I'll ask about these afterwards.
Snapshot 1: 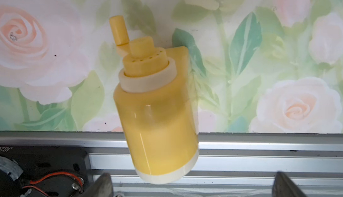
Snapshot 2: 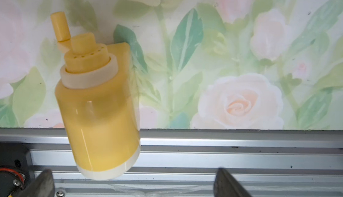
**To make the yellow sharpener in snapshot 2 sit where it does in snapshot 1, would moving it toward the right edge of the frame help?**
yes

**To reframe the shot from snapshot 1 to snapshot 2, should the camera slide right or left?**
right

